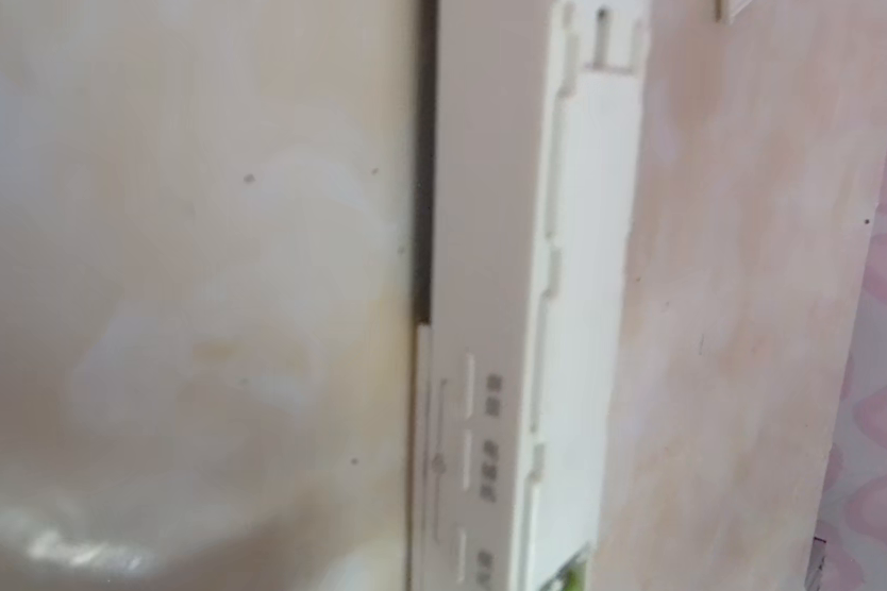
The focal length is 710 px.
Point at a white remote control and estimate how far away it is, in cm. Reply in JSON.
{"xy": [495, 305], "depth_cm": 10.2}
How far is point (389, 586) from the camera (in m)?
0.123
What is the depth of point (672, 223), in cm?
19.3
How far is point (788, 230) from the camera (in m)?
0.294
